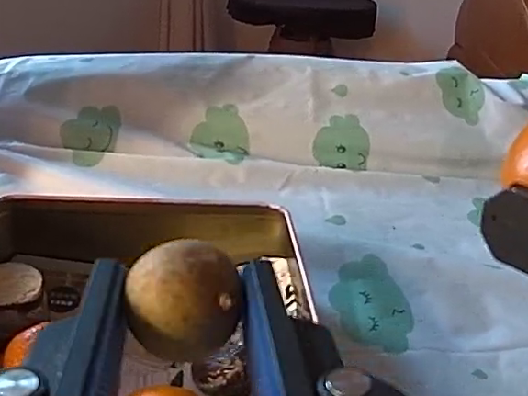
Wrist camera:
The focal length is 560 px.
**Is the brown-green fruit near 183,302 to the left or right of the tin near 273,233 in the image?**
left

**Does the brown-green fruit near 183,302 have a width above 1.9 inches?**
nope

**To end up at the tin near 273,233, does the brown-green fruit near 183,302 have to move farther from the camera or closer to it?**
farther

